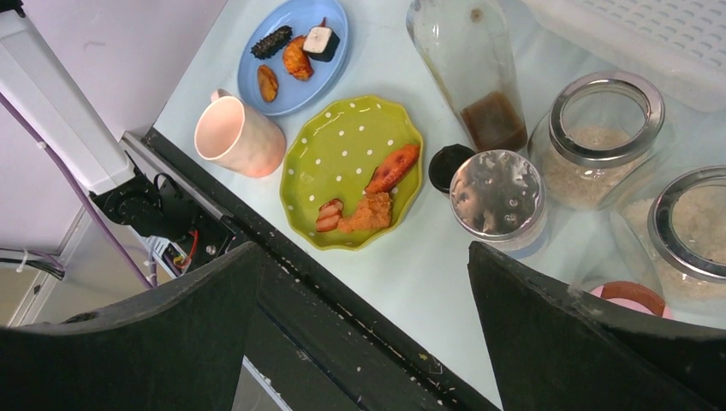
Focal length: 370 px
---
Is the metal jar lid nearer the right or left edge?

right

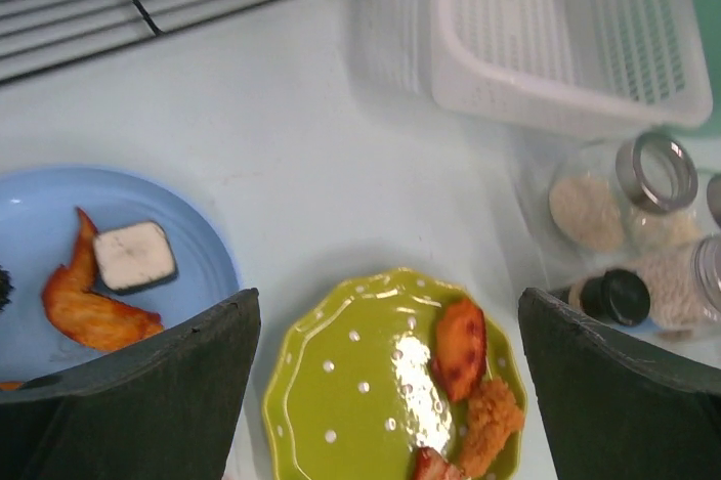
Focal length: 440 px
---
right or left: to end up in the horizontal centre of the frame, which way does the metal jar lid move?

left

